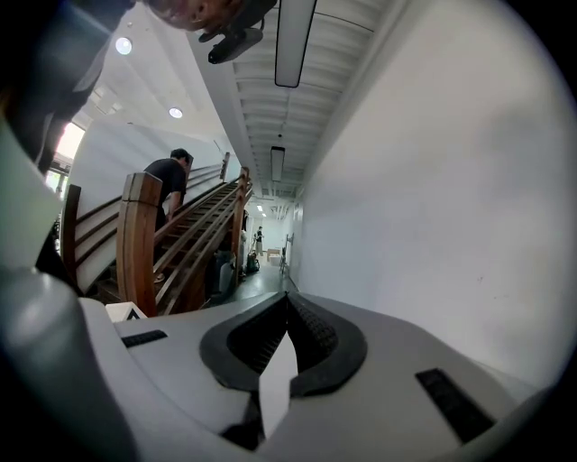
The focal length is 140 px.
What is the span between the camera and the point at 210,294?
172.7cm

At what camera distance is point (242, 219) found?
280.6 cm

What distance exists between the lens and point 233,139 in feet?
5.766

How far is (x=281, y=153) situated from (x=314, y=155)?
25.60 inches

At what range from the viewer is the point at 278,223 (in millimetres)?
4045

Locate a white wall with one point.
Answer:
[432, 181]

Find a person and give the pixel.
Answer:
[170, 185]

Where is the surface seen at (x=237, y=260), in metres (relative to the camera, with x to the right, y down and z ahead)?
(-1.050, 0.677, 2.689)

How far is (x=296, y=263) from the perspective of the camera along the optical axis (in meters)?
2.829

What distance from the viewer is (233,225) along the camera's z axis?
2697mm

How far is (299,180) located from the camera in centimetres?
332.5

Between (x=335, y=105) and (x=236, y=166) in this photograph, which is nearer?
(x=335, y=105)

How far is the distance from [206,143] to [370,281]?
451.6 cm

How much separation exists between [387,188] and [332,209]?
71.2cm

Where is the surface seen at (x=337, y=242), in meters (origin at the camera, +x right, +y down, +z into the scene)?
(0.413, 0.122, 1.097)

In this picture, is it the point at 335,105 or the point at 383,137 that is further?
the point at 335,105

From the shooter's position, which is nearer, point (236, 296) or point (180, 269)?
point (180, 269)

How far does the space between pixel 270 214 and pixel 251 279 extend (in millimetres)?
1909

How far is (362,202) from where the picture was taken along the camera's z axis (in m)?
0.778

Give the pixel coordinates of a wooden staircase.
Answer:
(150, 239)
